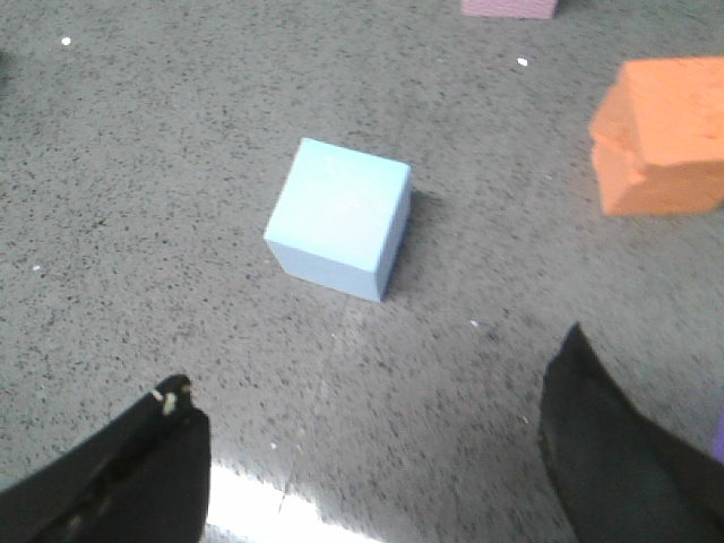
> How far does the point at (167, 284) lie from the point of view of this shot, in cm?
Approx. 33.5 cm.
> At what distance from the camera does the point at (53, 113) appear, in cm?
Approx. 38.6 cm.
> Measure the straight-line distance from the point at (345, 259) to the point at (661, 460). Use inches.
Approx. 7.9 in.
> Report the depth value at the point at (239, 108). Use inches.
Approx. 14.8 in.
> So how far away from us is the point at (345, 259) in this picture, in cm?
Approx. 26.9 cm.
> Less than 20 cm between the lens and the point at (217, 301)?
No.
